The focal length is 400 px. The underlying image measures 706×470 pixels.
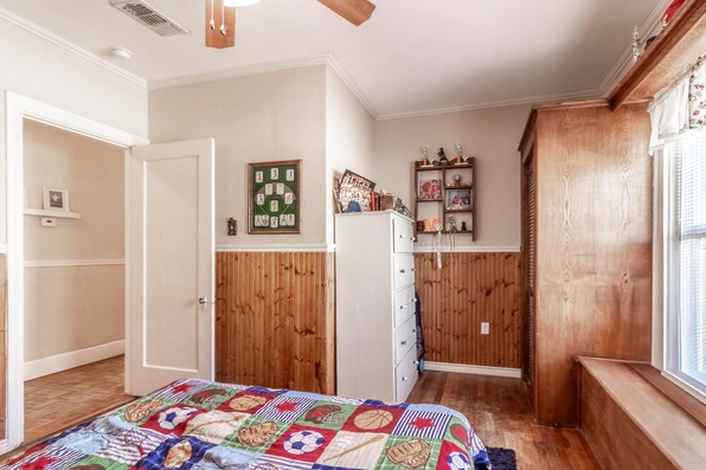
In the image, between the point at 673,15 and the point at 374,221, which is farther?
the point at 374,221

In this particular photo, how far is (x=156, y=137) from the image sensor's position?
339cm

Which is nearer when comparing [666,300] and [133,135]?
[666,300]

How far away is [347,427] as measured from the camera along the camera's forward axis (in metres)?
1.41

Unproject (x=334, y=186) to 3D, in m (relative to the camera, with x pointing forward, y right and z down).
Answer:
(3.07, -0.14, -0.37)

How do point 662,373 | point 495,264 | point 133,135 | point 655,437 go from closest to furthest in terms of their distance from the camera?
1. point 655,437
2. point 662,373
3. point 133,135
4. point 495,264

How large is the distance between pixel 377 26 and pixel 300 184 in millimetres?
1163

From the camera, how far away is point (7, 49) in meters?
2.40

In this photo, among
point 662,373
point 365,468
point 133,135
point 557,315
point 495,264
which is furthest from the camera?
point 495,264

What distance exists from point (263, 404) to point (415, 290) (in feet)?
8.46

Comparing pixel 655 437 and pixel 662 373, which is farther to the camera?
pixel 662 373

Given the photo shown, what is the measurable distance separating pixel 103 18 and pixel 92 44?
1.30 ft

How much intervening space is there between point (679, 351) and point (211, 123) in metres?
3.44

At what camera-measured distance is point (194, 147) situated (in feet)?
9.77

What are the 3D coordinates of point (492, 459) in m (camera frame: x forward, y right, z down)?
(2.26, 0.79, 1.28)

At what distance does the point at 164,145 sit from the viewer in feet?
10.1

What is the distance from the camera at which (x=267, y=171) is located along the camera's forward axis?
307 cm

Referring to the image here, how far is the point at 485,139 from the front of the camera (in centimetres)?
398

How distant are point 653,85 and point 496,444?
7.40 feet

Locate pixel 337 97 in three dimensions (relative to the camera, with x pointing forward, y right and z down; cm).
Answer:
(317, -13, -108)

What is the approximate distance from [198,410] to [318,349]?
55.7 inches

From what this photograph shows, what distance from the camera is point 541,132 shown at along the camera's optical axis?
2.72 meters

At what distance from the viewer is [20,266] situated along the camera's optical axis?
2.40m
